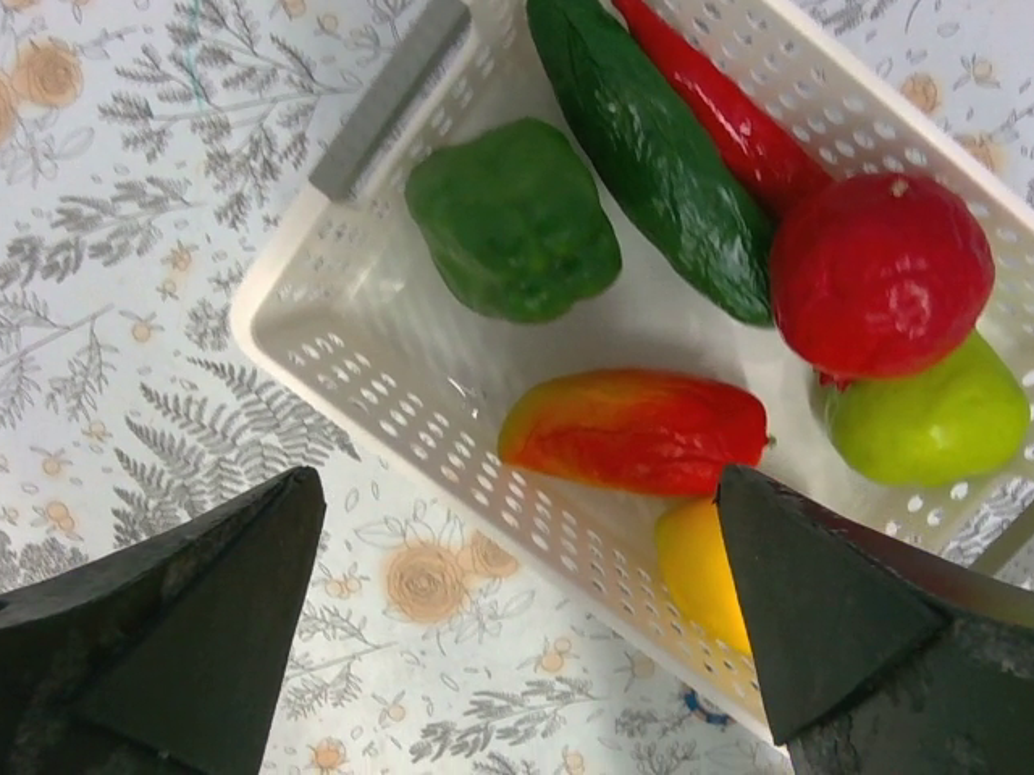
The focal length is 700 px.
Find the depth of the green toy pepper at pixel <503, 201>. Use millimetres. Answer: 242 millimetres.
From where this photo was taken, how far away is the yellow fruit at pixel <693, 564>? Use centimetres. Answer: 29.5 centimetres.
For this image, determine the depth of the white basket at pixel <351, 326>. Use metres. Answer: 0.331 metres.
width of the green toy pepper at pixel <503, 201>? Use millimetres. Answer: 65 millimetres.
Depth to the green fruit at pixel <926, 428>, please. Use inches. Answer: 10.5 inches.
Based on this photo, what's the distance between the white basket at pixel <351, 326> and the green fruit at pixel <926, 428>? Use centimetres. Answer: 24.9 centimetres.
